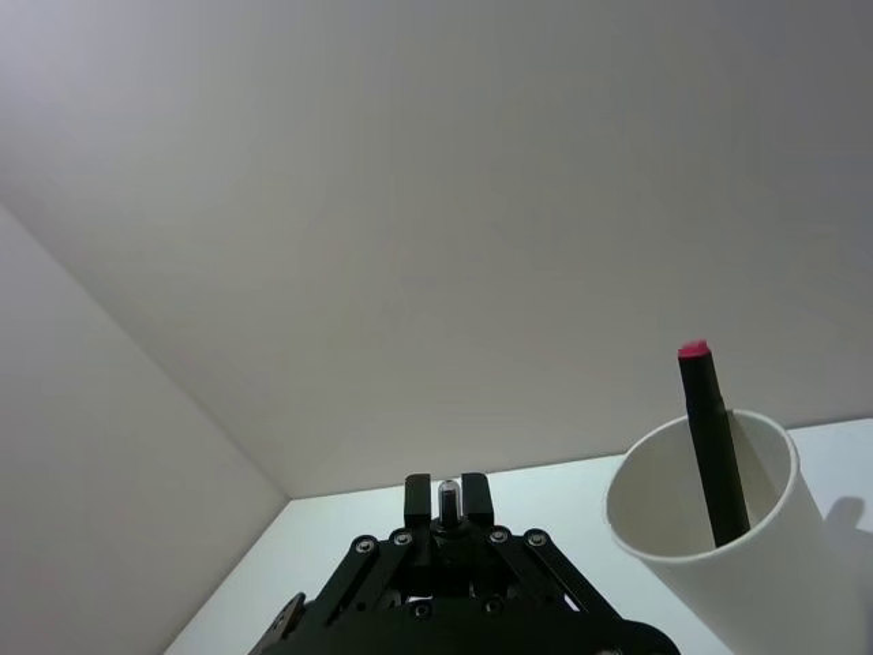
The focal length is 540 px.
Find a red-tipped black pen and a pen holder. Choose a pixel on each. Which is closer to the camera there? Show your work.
Red-tipped black pen: pixel (707, 415), depth ≈ 25.1 cm
Pen holder: pixel (771, 592), depth ≈ 20.8 cm
Compare the depths: 20.8 < 25.1
Closer: pen holder
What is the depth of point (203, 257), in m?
0.583
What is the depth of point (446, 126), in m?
0.353
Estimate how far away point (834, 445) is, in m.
0.339
